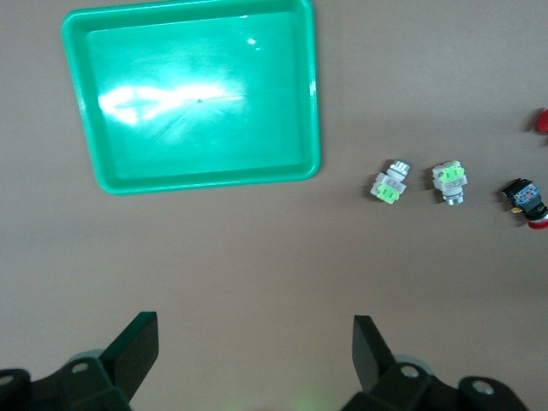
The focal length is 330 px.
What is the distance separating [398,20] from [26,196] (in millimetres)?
623

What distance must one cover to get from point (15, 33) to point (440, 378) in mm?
904

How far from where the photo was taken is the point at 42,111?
1.613ft

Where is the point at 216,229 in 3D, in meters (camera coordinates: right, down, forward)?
(-0.099, 0.034, 0.545)

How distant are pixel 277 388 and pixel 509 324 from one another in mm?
445

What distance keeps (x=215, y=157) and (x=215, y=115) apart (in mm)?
64

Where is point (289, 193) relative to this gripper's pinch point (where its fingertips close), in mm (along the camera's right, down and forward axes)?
(31, -88, 362)

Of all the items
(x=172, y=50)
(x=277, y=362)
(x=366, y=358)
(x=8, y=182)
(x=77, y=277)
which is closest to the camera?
(x=366, y=358)

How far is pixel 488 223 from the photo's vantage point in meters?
0.54

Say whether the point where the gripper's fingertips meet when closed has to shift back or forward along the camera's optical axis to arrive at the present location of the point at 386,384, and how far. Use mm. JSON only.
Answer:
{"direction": "back", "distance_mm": 66}

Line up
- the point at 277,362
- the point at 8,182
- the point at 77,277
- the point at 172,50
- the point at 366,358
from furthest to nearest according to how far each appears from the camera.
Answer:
the point at 277,362
the point at 77,277
the point at 8,182
the point at 172,50
the point at 366,358

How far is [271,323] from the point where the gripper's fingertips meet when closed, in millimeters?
455

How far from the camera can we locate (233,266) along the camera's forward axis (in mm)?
564

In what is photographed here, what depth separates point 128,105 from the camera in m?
0.49

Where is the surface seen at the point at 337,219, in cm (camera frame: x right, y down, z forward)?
(9.9, 1.7, 54.0)

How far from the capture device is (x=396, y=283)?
57.4cm

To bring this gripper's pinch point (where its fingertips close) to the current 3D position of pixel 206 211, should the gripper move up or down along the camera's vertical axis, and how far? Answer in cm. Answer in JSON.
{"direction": "up", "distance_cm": 5.8}

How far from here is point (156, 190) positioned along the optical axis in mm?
504

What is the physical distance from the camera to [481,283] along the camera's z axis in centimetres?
57.3

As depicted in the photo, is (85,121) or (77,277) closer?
(85,121)

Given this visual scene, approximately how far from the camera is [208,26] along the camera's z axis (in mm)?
458

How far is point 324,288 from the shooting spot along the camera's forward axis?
57.6 centimetres

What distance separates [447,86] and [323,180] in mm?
225

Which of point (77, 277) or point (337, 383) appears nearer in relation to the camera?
point (77, 277)

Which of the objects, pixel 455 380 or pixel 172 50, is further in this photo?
pixel 455 380

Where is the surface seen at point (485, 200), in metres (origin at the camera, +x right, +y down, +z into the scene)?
(0.336, -0.014, 0.531)

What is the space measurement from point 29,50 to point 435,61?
0.58m
